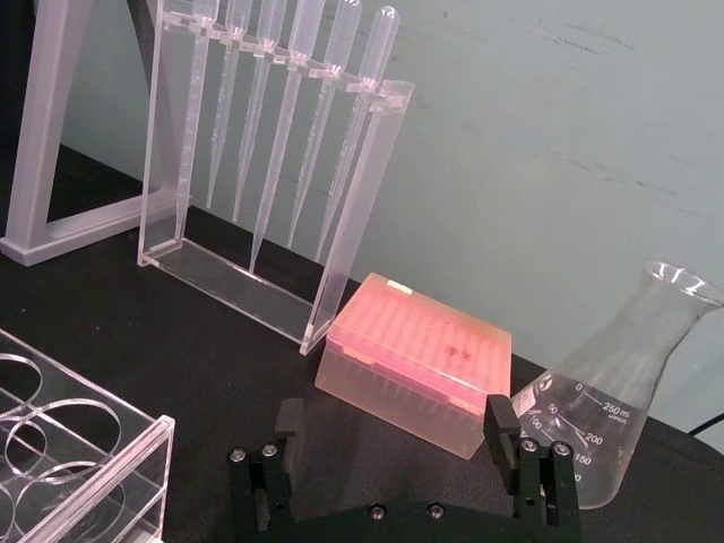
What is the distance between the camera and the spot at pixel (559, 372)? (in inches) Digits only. 10.9
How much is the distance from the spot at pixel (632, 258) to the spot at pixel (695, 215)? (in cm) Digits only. 8.8
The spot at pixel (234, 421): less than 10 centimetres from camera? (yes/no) No.
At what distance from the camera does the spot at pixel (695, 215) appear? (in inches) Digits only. 22.4
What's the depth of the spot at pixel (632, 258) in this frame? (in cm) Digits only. 61.5
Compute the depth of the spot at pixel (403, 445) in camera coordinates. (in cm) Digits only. 26.9
